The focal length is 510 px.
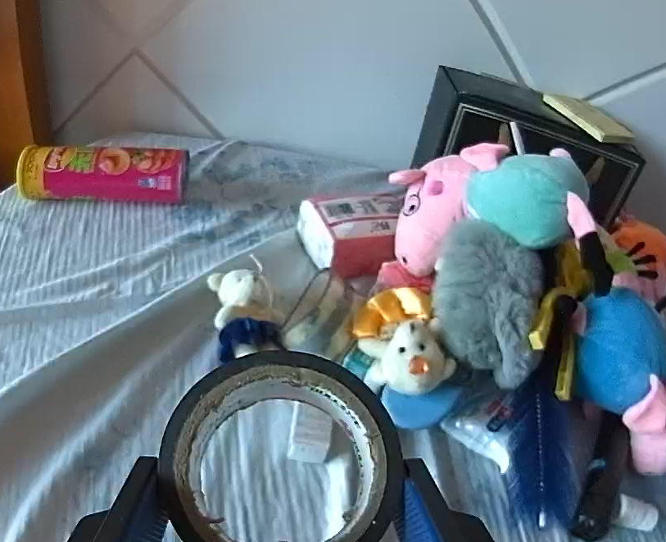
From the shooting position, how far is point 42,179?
1.700 feet

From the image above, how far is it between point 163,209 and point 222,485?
1.149 ft

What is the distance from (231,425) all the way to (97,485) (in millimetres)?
118

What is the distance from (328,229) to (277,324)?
0.383 ft

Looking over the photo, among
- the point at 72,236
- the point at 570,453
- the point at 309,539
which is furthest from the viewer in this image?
the point at 72,236

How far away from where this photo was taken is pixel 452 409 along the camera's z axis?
39.2 centimetres

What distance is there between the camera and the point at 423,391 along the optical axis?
376 millimetres

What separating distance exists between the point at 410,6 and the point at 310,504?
58.9 cm

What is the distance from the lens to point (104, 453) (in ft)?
1.116

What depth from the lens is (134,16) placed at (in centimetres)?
61.5

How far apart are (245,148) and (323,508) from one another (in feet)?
1.718

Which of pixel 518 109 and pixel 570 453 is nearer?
pixel 570 453

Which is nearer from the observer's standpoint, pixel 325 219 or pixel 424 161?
pixel 325 219

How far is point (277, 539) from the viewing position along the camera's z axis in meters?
0.322

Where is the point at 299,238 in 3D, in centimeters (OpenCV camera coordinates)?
(-3.7, -3.7, 56.6)

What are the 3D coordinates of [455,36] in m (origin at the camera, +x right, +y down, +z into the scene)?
(0.168, -0.317, 0.616)

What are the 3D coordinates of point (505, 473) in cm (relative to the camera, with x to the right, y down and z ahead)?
(15.0, 16.6, 38.8)

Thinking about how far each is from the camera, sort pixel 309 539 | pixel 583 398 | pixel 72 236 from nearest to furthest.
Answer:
pixel 309 539, pixel 583 398, pixel 72 236

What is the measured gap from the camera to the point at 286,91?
27.19 inches

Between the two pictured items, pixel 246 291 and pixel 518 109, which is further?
pixel 518 109

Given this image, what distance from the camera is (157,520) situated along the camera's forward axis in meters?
0.097

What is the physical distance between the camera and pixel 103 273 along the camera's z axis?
47.9cm

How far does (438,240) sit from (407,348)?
0.116 metres
